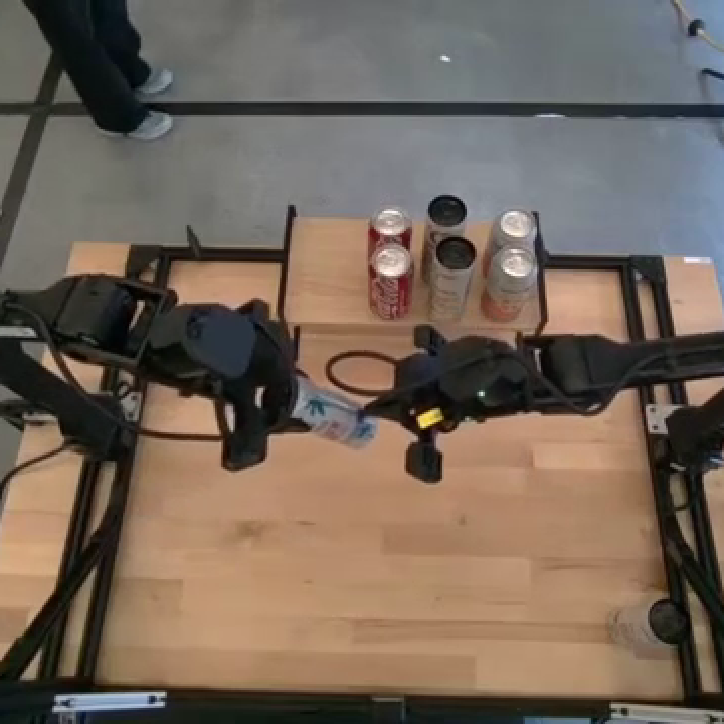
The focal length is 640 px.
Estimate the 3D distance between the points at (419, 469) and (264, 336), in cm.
21.5
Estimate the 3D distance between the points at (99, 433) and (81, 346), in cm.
41.3
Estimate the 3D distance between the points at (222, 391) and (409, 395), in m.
0.188
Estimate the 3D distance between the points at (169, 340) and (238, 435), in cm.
13.2
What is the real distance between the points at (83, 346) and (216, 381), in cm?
12.3
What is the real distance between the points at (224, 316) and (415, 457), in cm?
26.0
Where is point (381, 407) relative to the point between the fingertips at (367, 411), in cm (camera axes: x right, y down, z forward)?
1.7, -0.6, -2.2
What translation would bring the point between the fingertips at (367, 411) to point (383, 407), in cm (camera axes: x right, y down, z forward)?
2.0, -0.7, -2.4
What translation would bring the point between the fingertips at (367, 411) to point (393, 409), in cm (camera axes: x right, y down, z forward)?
3.1, -0.5, -3.7
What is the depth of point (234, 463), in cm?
62.8
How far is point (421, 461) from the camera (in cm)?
68.2
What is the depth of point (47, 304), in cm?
56.4
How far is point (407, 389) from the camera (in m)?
0.663
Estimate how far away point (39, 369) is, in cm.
79.7
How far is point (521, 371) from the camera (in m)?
0.620
